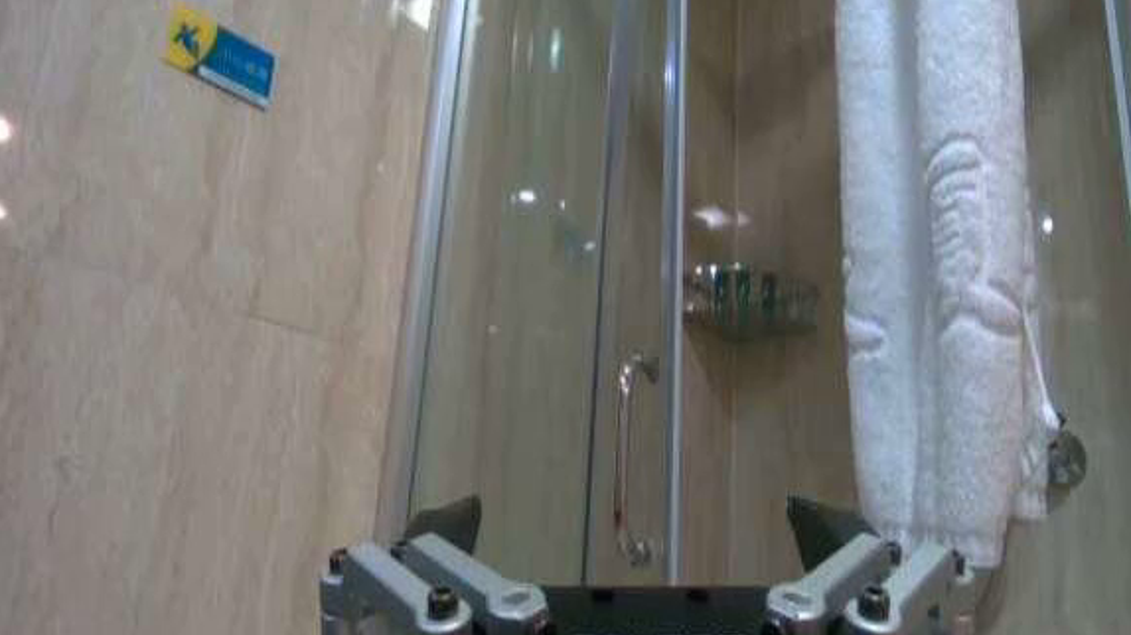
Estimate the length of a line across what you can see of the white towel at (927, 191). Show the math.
Physical size: about 14.4 cm
Opposite edges: (843, 197), (1025, 186)
Size in the image = sqrt((1025 - 843)^2 + (197 - 186)^2) = 182 px
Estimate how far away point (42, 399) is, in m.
0.637
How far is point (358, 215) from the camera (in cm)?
89.6
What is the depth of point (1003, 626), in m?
1.005
